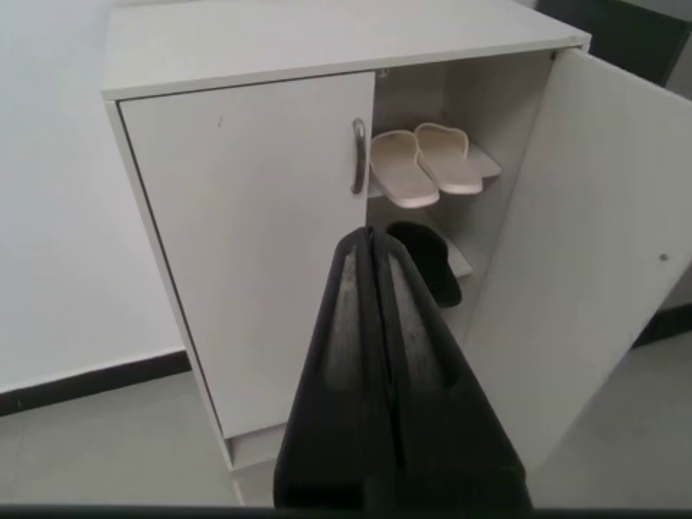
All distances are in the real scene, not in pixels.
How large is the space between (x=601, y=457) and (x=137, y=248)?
3.155 ft

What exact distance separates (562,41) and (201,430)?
2.846 ft

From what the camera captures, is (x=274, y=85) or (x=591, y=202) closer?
(x=274, y=85)

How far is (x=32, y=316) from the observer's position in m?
0.806

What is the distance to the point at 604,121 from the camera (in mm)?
501

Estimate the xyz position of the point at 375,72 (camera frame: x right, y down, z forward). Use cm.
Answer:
(2.6, -17.0, 43.4)

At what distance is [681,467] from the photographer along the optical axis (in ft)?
3.098

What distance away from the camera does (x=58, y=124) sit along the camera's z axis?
62.4 centimetres

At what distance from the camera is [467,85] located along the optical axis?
0.719 meters

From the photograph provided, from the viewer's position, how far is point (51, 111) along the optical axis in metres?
0.611

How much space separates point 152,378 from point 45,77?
623 millimetres

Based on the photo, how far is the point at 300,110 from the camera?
0.430m

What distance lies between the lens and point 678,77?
1.906ft

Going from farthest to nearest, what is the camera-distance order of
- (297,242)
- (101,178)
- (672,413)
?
(672,413), (101,178), (297,242)

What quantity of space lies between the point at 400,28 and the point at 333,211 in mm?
197

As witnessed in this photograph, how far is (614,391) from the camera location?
40.95 inches

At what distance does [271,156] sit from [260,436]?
0.618m

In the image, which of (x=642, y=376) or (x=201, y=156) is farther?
(x=642, y=376)

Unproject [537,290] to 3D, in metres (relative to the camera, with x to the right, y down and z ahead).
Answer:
(0.267, 0.043, 0.672)

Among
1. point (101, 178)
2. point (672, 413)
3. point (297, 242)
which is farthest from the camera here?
point (672, 413)

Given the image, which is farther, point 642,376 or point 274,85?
point 642,376

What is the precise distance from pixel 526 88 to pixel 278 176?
13.05 inches

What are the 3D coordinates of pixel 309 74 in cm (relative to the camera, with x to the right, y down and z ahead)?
(-3.2, -16.0, 41.1)
